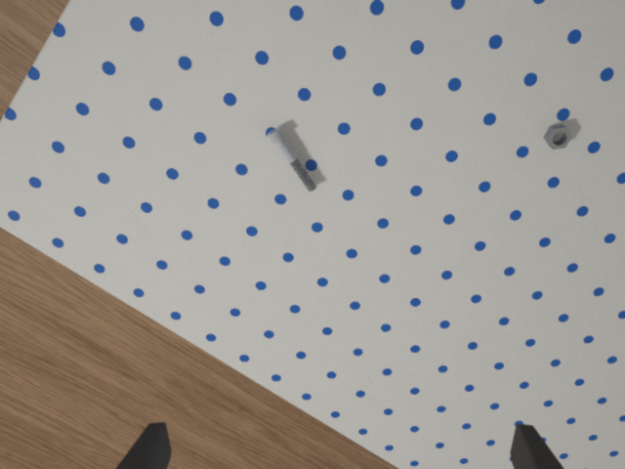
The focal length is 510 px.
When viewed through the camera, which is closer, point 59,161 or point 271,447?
point 59,161

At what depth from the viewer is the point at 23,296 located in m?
1.258

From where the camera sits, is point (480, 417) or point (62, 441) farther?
point (62, 441)

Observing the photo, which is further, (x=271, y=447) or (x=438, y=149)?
(x=271, y=447)

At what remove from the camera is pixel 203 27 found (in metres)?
0.352

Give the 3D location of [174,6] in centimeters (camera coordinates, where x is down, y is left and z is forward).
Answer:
(-15.3, 9.2, 34.7)

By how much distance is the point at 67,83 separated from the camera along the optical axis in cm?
37.5

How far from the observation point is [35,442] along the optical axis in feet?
4.928

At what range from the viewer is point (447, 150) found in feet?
1.263

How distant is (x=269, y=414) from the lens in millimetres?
1419

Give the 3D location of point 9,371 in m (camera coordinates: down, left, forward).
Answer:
(0.358, 0.789, 1.376)

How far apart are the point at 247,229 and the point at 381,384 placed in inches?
8.27

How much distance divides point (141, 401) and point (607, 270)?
128.8 cm

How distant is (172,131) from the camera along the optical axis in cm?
38.8

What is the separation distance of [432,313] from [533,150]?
16.7cm

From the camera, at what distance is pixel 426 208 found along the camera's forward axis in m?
0.409

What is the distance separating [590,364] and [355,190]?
0.296 metres
